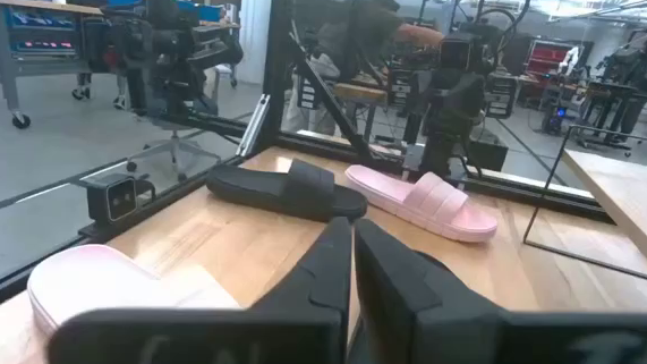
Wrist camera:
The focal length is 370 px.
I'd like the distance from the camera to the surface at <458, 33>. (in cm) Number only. 58
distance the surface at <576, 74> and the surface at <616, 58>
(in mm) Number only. 362
